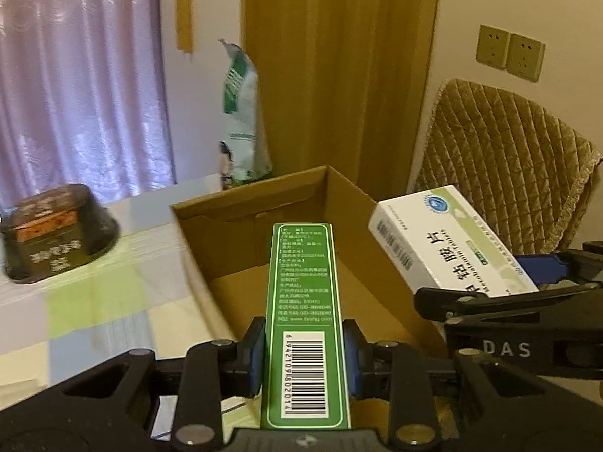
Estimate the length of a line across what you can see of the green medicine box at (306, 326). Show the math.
True size ≈ 2.8 cm
Endpoints: (266, 326), (341, 326)
Size in pixels = 341 − 266 = 75 px
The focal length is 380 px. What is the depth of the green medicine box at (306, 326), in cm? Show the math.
Distance = focal length × true size ÷ size in pixels = 380 × 2.8 ÷ 75 = 14.2 cm
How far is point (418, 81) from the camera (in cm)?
87.0
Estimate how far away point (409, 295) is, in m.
0.41
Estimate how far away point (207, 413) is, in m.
0.07
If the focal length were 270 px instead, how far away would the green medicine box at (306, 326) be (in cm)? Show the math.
Distance = focal length × true size ÷ size in pixels = 270 × 2.8 ÷ 75 = 10.1 cm
